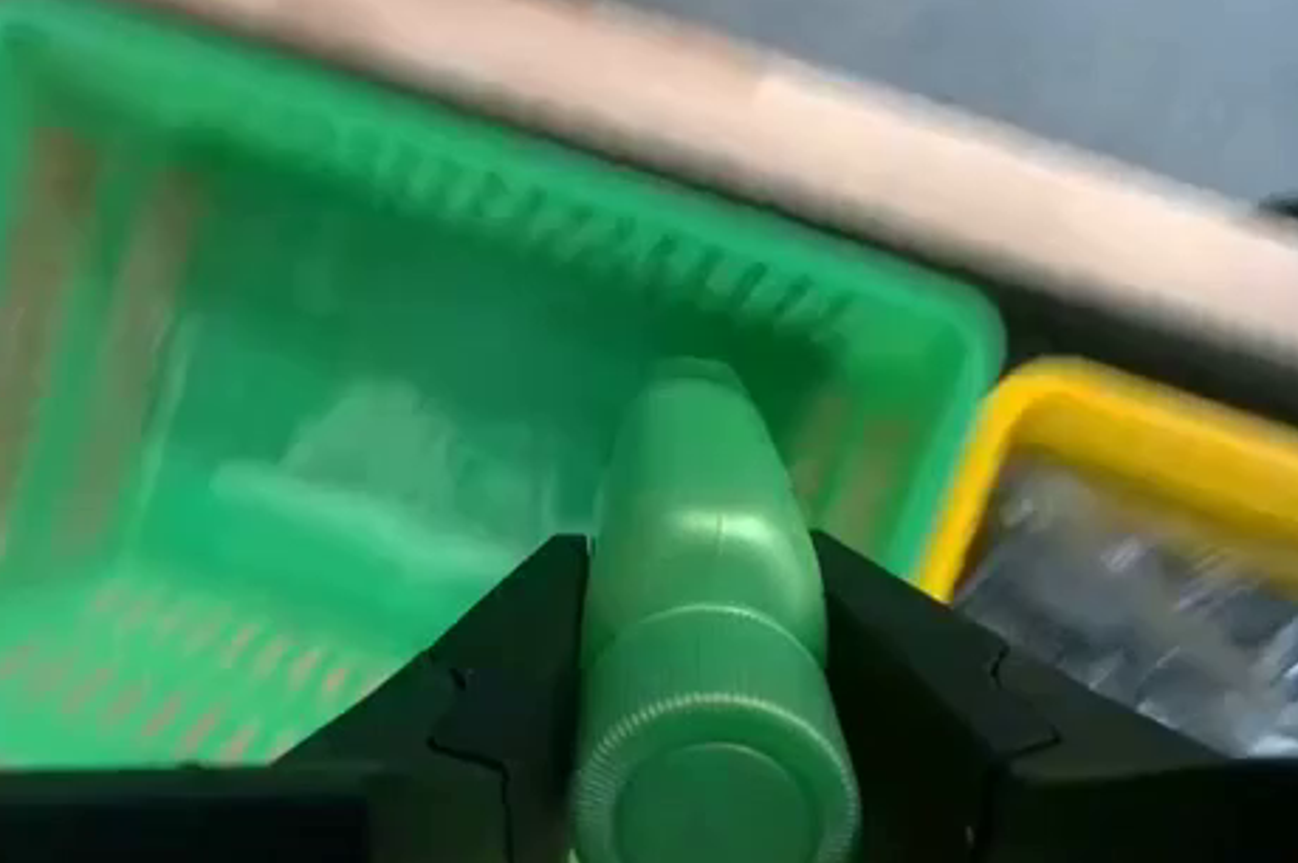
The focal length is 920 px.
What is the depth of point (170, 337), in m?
0.187
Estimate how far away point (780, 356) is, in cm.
17.7
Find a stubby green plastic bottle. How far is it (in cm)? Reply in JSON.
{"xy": [715, 779], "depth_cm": 6.7}
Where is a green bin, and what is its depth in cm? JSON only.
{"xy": [294, 308], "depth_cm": 18.4}
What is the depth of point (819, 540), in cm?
10.0
